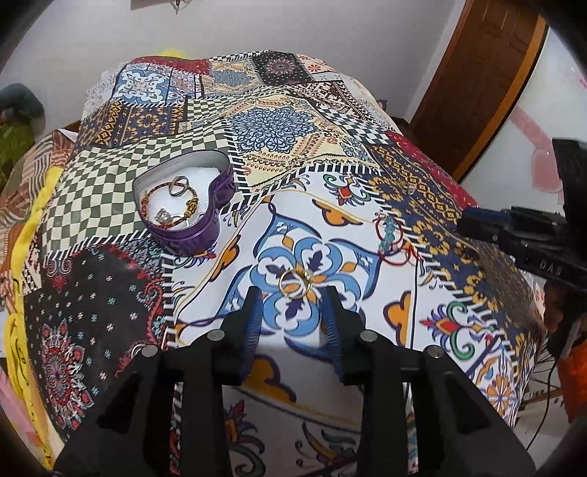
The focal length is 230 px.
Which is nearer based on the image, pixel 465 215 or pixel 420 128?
pixel 465 215

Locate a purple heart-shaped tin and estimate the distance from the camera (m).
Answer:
[194, 235], 0.159 m

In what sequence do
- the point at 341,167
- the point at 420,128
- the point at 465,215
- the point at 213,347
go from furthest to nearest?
1. the point at 420,128
2. the point at 341,167
3. the point at 465,215
4. the point at 213,347

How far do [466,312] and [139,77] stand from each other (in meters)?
0.638

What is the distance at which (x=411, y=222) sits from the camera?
0.184 meters

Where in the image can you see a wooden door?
[488, 73]

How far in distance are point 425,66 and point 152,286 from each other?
91.29 inches

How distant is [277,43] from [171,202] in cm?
136.2

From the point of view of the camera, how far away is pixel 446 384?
0.049m

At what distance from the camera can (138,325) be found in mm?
124

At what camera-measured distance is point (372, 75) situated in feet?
4.411

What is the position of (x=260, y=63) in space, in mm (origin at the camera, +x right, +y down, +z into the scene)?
(-105, -541, 547)

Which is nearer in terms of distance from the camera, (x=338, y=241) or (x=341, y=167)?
(x=338, y=241)

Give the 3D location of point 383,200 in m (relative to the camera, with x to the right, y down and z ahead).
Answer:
(0.086, -0.034, 0.203)

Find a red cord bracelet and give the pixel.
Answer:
(394,239)

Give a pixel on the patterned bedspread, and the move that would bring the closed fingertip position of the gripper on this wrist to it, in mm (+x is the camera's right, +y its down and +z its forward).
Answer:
(330, 154), offset (39, -122, 96)

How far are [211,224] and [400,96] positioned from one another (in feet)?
7.106

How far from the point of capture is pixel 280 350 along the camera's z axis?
0.347 feet

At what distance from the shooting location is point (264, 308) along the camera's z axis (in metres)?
0.122

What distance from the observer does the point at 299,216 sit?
0.167m

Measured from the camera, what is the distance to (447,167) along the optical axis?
141.0 cm
